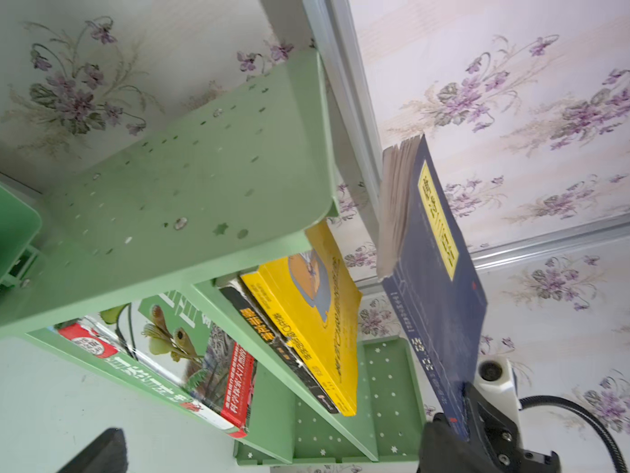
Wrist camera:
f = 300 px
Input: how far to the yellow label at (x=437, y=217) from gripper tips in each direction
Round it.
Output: Right: 13 cm, then up: 1 cm, then forward: 17 cm
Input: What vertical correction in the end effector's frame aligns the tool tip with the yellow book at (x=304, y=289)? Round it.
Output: Down: 4 cm
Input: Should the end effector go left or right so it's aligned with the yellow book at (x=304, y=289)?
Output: Right
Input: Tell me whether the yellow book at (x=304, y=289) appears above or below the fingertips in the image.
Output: Above
